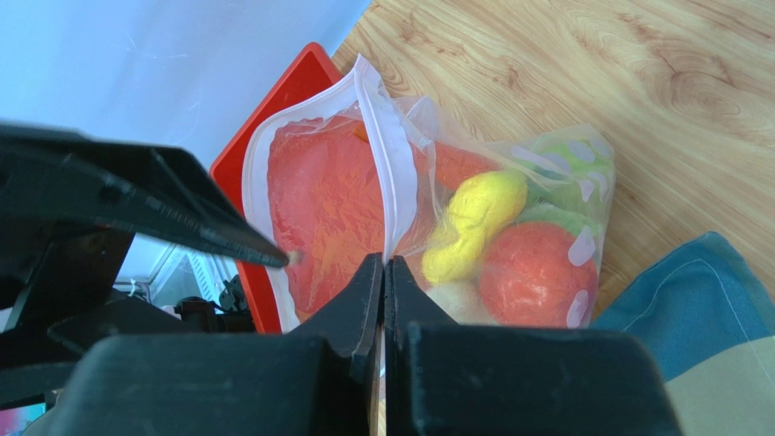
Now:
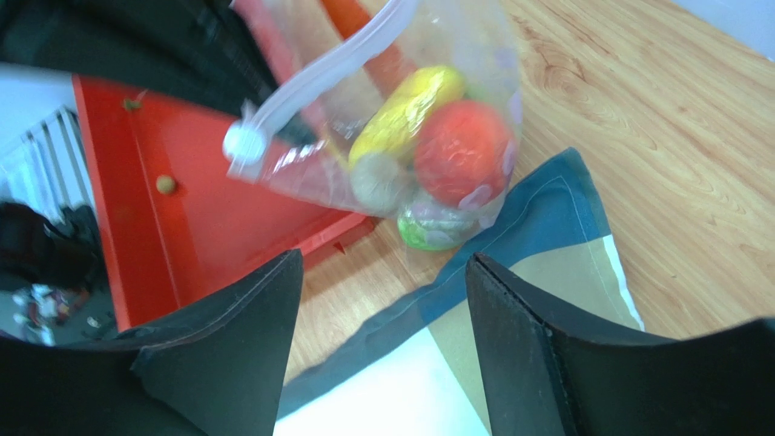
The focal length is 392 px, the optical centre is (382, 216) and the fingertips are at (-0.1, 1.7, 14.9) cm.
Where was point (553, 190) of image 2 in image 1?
[691, 275]
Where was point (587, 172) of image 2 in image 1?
[739, 256]
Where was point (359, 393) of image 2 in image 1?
out of view
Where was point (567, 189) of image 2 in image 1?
[712, 272]
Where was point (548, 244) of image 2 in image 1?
[689, 361]
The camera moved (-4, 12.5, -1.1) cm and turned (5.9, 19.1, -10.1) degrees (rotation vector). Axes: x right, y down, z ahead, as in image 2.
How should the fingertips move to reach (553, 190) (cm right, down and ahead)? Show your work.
Same point in image 1: (691, 275)
Lens distortion: small
Corrected for the turn = (691, 275) rotated by (-5.9, -19.1, 10.1) degrees = (508, 339)
Parallax in y = 339 − 190 = 149 px
Pixels from centre = 339 − 216 = 123 px
Depth = (focal length × move down − pixels from centre × move ahead) / parallax = (392 × 12.5 − 123 × (-1.1)) / 149 = (4900 − (-135.3)) / 149 = 5035.3 / 149 = 33.8 cm
Right of the camera ≈ 14.9 cm
Down from the camera ≈ -2.3 cm
From the fingertips = (right, down, depth) − fingertips = (14.9, -2.3, 33.8) − (-0.1, 1.7, 14.9) = (15.0, -4.0, 18.9) cm
Would the fingertips close on that exact spot? no
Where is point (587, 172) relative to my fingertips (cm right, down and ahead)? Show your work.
Same point in image 1: (739, 256)
Lens distortion: small
Corrected for the turn = (739, 256) rotated by (-5.9, -19.1, 10.1) degrees = (542, 327)
Parallax in y = 327 − 172 = 155 px
Pixels from centre = 327 − 216 = 111 px
Depth = (focal length × move down − pixels from centre × move ahead) / parallax = (392 × 12.5 − 111 × (-1.1)) / 155 = (4900 − (-122.1)) / 155 = 5022.1 / 155 = 32.4 cm
Right of the camera ≈ 17.1 cm
Down from the camera ≈ -3.7 cm
From the fingertips = (right, down, depth) − fingertips = (17.1, -3.7, 32.4) − (-0.1, 1.7, 14.9) = (17.2, -5.4, 17.5) cm
Would the fingertips close on that exact spot? no
